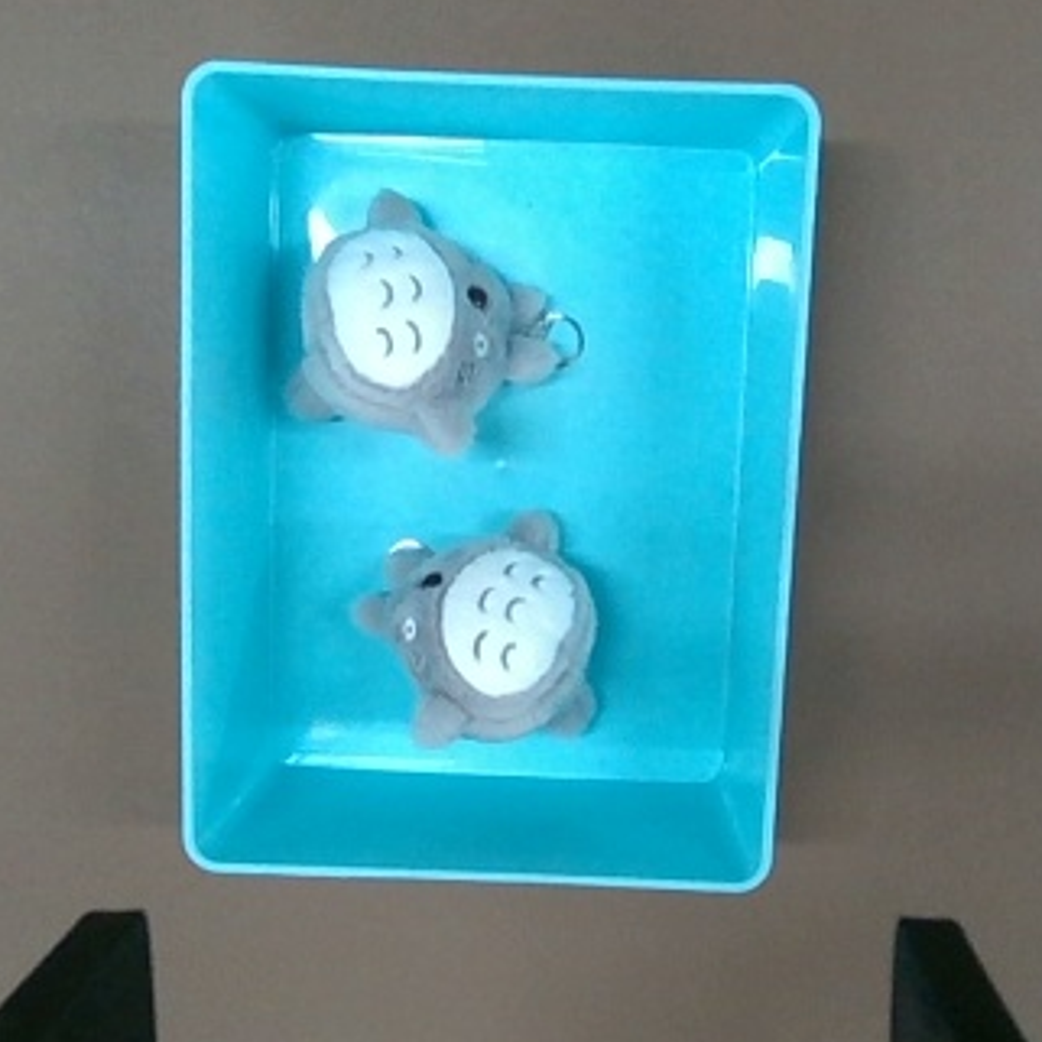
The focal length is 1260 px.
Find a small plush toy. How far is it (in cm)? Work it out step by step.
Position in the image: (495, 621)
Edge pixels: (457, 549), (509, 737)
Size in pixels = √((509 - 457)² + (737 - 549)²) = 195 px
Actual size ≈ 8.5 cm
Distance from the camera = focal length × actual size / size in pixels = 1260 × 8.5 / 195 = 54.9 cm
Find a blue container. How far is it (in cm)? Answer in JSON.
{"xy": [650, 206], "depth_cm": 57.7}
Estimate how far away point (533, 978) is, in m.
0.628
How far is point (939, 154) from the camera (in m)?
0.573
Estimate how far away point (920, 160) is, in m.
0.574
